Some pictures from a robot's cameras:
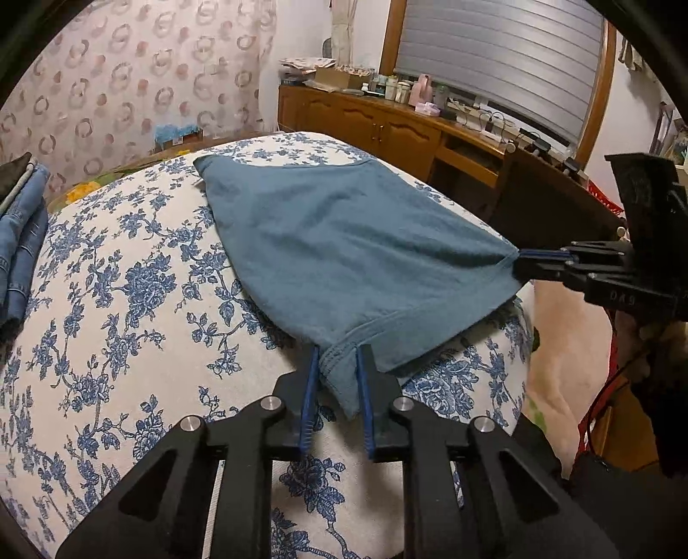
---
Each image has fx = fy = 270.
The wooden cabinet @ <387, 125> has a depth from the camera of 1.253m.
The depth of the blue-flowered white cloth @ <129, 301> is 0.153m.
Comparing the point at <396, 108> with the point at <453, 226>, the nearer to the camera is the point at <453, 226>.
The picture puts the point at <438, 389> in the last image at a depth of 0.145m.
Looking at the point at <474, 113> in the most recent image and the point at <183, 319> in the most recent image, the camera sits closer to the point at <183, 319> in the most recent image.
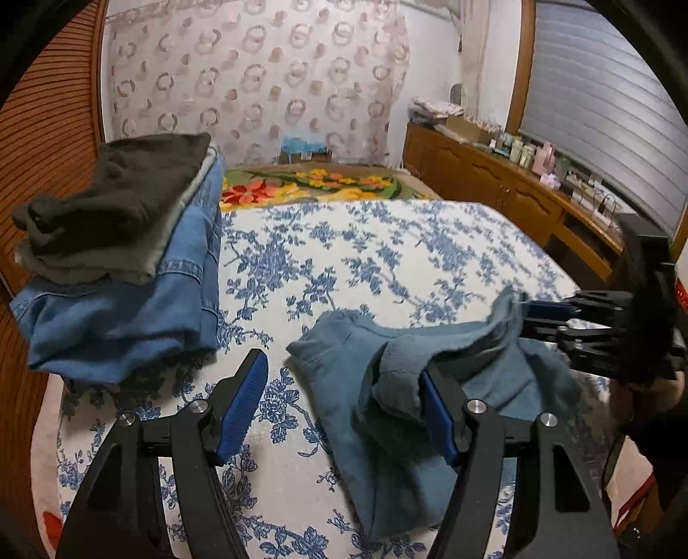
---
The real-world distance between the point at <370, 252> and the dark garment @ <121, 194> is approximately 0.254m.
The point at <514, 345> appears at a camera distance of 0.179m.
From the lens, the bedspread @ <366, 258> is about 0.292m away.
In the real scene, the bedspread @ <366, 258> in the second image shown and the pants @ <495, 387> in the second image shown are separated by 0.189m, point to point.
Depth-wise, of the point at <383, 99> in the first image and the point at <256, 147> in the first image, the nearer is the point at <256, 147> in the first image.
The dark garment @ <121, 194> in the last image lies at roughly 0.110m from the camera.
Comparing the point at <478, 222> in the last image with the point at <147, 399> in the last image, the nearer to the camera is the point at <147, 399> in the last image.
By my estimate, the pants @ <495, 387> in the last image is 0.161m from the camera.
